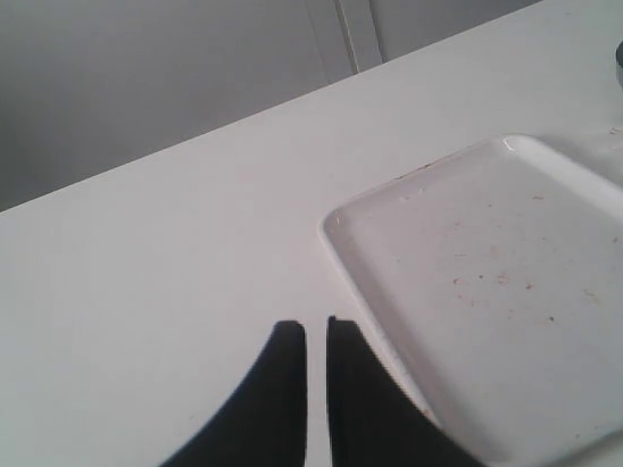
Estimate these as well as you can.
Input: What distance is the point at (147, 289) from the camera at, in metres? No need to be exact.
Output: around 0.52 metres
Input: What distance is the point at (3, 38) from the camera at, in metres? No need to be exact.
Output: around 0.81 metres
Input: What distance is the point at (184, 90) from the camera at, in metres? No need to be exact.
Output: around 0.93 metres
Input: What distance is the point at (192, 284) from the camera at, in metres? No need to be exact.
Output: around 0.50 metres
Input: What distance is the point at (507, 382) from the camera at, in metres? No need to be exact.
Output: around 0.37 metres
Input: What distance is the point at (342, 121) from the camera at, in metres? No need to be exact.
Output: around 0.64 metres
